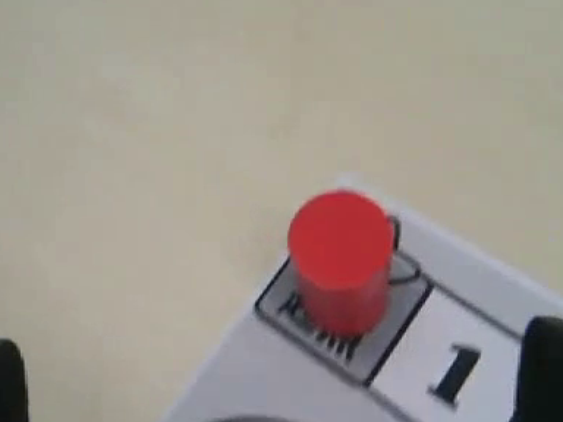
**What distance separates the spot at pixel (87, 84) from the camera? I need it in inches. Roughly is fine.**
around 13 inches

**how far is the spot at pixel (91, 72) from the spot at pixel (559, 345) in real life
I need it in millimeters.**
around 282 millimeters

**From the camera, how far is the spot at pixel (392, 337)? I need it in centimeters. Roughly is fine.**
around 27 centimeters

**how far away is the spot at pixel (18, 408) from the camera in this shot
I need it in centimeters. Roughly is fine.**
around 11 centimeters

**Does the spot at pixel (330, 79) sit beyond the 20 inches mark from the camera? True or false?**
false

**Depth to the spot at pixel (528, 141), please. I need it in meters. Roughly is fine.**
around 0.30 meters

